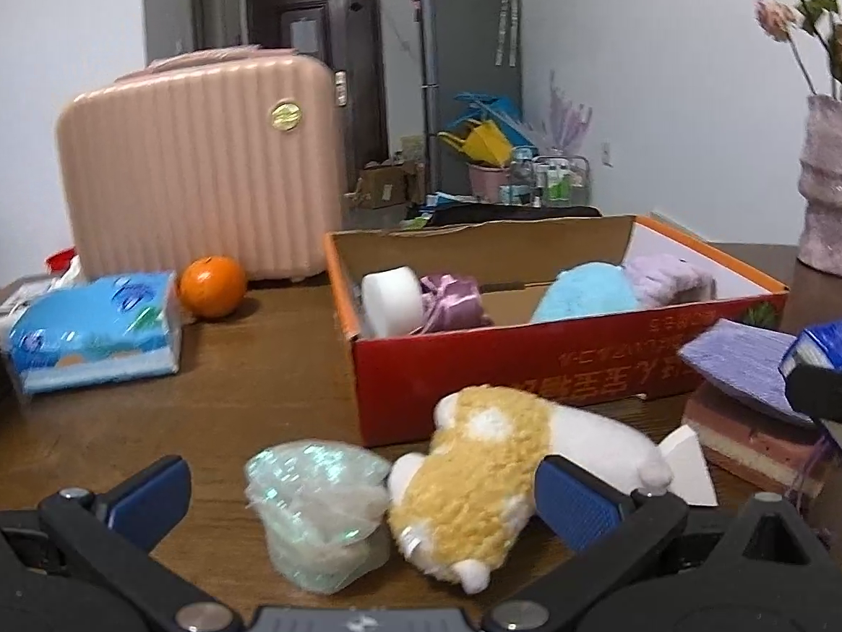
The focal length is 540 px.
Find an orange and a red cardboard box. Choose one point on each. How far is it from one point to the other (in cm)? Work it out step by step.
Orange: at (213, 285), depth ≈ 48.0 cm
Red cardboard box: at (586, 361), depth ≈ 30.1 cm
Difference across the image ≈ 27.5 cm
Depth difference = 48.0 − 30.1 = 17.9 cm
Distance = √(difference across the image² + depth difference²) = √(27.5² + 17.9²) = 32.8 cm
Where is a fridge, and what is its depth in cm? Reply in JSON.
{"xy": [458, 24], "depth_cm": 266.0}
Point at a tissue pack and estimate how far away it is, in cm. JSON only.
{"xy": [108, 328], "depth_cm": 37.7}
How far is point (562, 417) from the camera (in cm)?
23.6
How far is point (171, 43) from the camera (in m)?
2.653
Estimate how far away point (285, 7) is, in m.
4.126
